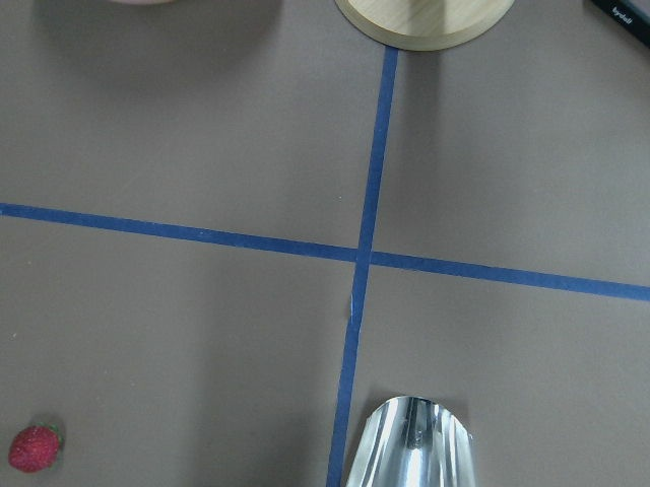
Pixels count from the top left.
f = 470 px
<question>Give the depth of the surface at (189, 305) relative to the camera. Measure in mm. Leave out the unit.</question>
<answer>353</answer>
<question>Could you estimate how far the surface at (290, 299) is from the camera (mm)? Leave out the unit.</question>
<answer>348</answer>
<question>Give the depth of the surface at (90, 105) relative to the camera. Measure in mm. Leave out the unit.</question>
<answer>369</answer>
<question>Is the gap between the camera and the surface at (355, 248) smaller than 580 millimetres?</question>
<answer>yes</answer>
